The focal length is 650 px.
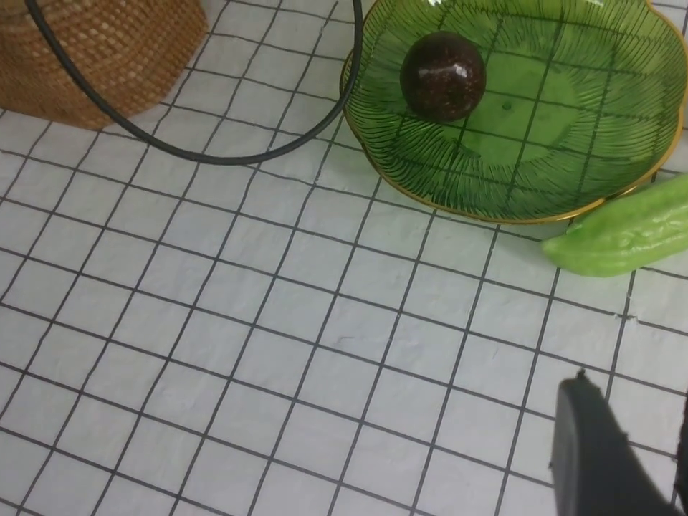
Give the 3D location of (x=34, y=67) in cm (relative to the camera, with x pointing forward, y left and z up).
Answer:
(48.8, 22.2, 13.7)

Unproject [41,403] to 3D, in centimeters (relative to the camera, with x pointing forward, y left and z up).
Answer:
(46.3, 20.8, -10.0)

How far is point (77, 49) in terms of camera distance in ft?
1.57

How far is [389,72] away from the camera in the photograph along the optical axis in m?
0.53

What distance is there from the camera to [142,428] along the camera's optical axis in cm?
44.2

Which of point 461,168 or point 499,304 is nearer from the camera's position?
point 499,304

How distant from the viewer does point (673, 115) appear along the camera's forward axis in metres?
0.45

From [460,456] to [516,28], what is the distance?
0.35 metres

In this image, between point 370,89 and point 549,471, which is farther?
point 370,89

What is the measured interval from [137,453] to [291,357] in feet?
0.38

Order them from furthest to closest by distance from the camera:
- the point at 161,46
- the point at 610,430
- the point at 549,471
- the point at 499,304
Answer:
the point at 161,46 → the point at 499,304 → the point at 549,471 → the point at 610,430

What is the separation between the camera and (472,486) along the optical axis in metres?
0.39

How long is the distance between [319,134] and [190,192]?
0.11 meters

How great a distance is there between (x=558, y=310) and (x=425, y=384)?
10.3 cm

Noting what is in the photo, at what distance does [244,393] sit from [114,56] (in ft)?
0.88

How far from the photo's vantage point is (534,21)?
537 millimetres

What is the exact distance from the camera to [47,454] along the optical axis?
446 millimetres

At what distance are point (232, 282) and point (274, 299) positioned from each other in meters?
0.04

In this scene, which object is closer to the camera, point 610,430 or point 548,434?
point 610,430

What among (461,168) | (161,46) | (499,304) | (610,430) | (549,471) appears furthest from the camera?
(161,46)

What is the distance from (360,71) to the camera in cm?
51.7

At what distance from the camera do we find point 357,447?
41.3 cm

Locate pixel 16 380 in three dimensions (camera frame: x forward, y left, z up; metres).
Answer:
(0.473, 0.229, -0.087)
